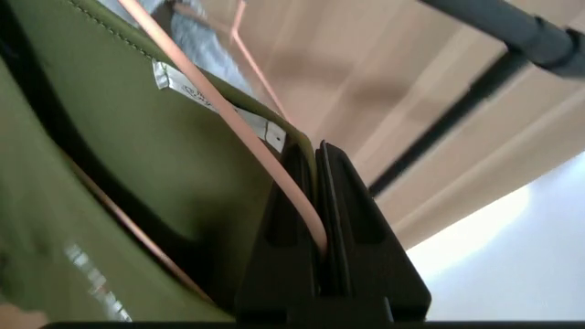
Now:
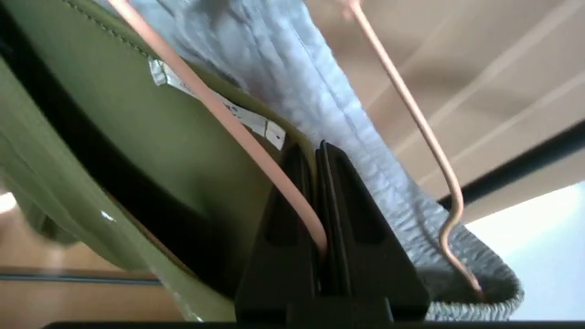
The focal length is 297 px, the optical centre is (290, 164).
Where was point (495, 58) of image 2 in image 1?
[422, 74]
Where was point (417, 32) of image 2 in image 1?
[348, 55]
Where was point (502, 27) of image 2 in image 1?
[420, 49]
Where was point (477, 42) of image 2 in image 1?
[403, 62]
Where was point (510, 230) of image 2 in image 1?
[468, 232]
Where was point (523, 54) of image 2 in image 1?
[444, 70]
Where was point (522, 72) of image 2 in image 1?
[448, 86]
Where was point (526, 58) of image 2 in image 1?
[448, 73]
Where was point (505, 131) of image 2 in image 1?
[447, 138]
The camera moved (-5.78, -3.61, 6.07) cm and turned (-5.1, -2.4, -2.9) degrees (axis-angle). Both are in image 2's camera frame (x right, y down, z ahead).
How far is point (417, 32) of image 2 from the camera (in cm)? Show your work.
In image 1: (348, 55)
Lens distortion: small
Without the rotation = (348, 55) rotated by (5.1, 2.4, 2.9) degrees = (370, 26)
Parallax in x = 370 - 417 = -47 px
Pixels from centre = 370 - 290 = 80 px
Depth = (focal length * move right - pixels from centre * move ahead) / parallax = (297 * (-5.78) - 80 * 6.07) / (-47) = (-1716.66 - 485.6) / (-47) = -2202.26 / (-47) = 46.9 cm
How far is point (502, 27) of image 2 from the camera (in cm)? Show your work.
In image 1: (420, 49)
Lens distortion: small
Without the rotation = (420, 49) rotated by (5.1, 2.4, 2.9) degrees = (447, 22)
Parallax in x = 447 - 502 = -55 px
Pixels from centre = 447 - 290 = 157 px
Depth = (focal length * move right - pixels from centre * move ahead) / parallax = (297 * (-5.78) - 157 * 6.07) / (-55) = (-1716.66 - 952.99) / (-55) = -2669.65 / (-55) = 48.5 cm
